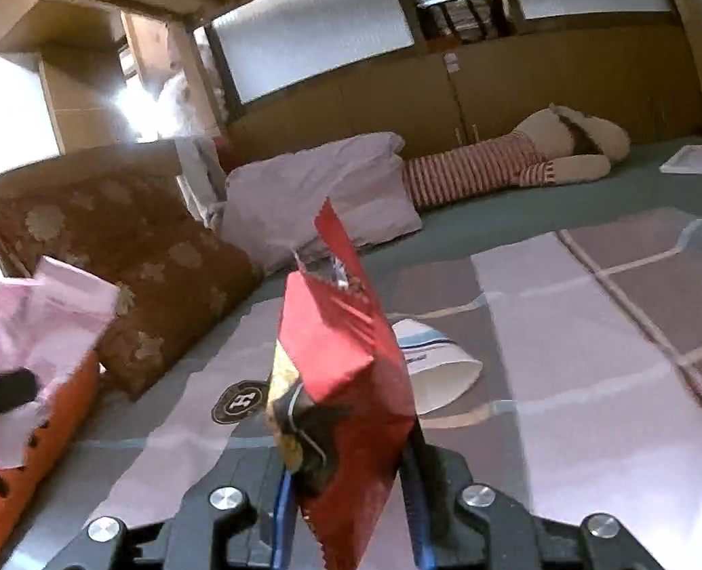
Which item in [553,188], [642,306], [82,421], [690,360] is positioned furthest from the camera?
[553,188]

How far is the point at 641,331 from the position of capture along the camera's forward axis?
0.325 meters

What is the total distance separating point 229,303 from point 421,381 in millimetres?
537

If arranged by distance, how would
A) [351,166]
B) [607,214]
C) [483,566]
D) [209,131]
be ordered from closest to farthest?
[483,566], [607,214], [351,166], [209,131]

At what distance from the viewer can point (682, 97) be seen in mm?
1117

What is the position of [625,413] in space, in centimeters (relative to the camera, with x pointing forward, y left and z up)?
(24.9, -20.2, -9.2)

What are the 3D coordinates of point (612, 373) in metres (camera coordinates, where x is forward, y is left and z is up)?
(0.295, -0.219, -0.071)

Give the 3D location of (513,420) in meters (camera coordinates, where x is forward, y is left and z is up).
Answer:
(0.294, -0.126, -0.104)

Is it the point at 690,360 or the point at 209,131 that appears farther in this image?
the point at 209,131

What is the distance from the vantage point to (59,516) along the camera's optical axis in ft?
1.052

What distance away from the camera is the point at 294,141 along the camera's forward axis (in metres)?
1.472

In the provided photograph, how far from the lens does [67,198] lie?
0.623 meters

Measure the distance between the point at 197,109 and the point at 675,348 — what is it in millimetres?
1606

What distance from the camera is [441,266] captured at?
663 mm

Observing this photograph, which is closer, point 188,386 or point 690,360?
point 690,360

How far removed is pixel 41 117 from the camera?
1822 millimetres

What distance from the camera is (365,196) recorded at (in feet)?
3.298

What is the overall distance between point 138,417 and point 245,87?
140.5cm

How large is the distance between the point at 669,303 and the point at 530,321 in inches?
6.27

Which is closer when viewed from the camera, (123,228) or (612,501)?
(612,501)

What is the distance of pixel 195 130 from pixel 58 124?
128.6cm

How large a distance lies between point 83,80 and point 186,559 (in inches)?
121.22

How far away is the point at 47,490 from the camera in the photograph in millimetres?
372
